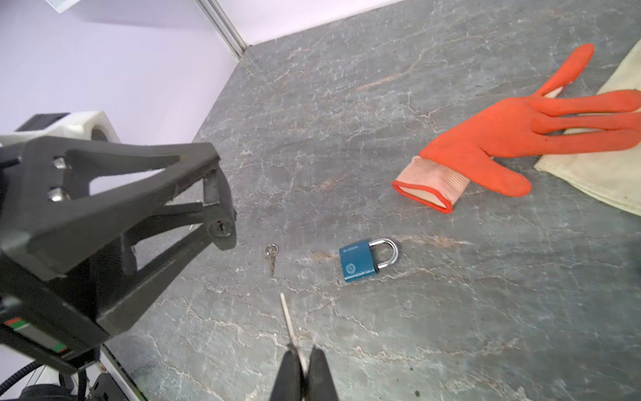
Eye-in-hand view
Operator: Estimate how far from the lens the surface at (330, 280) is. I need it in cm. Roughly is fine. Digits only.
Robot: 32
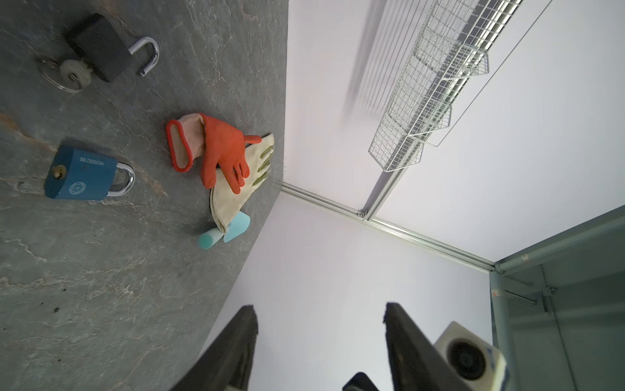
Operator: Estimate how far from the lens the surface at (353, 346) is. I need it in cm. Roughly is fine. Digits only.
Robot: 71
